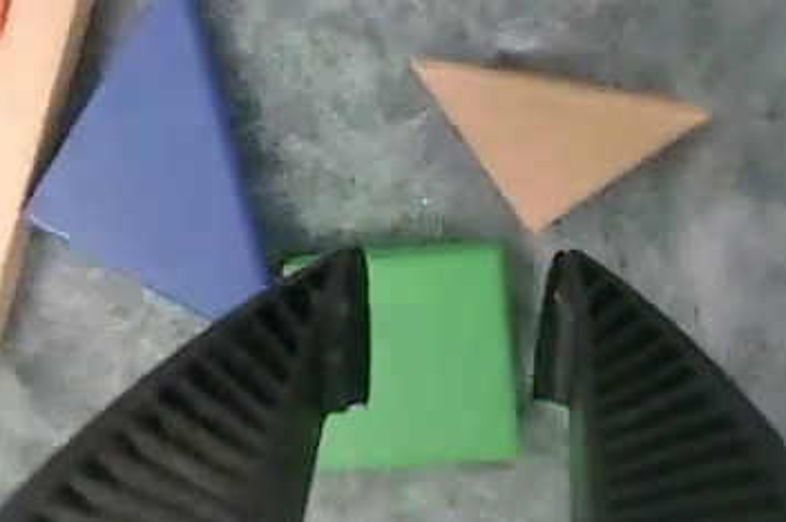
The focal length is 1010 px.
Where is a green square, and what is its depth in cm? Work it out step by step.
Position in the image: (443, 360)
Opposite edges: (411, 249), (419, 465)
Span in pixels = √((419 - 411)² + (465 - 249)²) = 216 px
Real span ≈ 3.7 cm
Depth = focal length · real span / span in pixels = 1010 · 3.7 / 216 = 17.3 cm
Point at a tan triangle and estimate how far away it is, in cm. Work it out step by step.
Position in the image: (548, 137)
Opposite edges: (534, 230), (561, 81)
Span in pixels = √((561 - 534)² + (230 - 81)²) = 151 px
Real span ≈ 2.5 cm
Depth = focal length · real span / span in pixels = 1010 · 2.5 / 151 = 16.7 cm
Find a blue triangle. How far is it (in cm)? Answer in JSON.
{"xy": [141, 190], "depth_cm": 16.1}
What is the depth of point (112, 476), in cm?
8.7
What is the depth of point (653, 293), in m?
0.172
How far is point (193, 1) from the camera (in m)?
0.159
